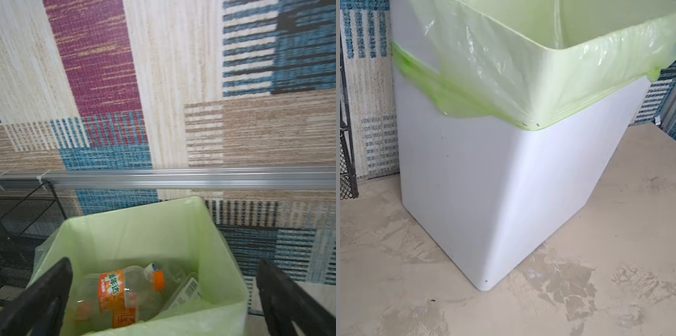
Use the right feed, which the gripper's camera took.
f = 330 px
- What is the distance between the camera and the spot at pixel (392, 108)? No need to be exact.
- 0.51 metres
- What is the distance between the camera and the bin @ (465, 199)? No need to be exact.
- 0.37 metres
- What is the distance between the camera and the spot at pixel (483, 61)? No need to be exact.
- 0.25 metres
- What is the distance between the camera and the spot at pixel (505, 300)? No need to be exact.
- 0.43 metres
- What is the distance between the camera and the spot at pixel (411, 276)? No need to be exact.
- 0.42 metres
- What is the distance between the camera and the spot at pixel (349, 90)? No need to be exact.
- 0.46 metres
